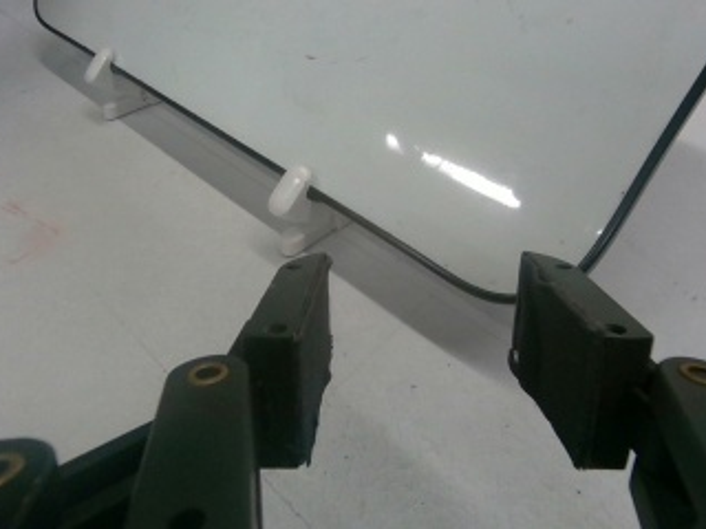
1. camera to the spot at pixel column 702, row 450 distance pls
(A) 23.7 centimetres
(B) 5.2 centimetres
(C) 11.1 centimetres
B
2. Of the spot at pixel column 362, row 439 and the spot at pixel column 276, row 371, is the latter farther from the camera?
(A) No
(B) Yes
A
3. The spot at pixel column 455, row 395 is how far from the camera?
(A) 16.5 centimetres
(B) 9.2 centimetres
A
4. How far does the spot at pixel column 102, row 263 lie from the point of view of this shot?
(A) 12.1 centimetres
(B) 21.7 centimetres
B
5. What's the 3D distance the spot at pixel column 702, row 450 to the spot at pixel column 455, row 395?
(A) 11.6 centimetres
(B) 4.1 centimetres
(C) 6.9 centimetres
A
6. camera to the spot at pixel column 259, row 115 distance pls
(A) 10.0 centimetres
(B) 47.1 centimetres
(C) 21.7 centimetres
C
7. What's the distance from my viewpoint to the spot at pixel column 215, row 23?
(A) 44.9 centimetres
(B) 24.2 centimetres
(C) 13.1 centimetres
B
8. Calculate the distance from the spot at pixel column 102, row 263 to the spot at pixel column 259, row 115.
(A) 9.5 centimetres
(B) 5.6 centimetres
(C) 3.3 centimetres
A
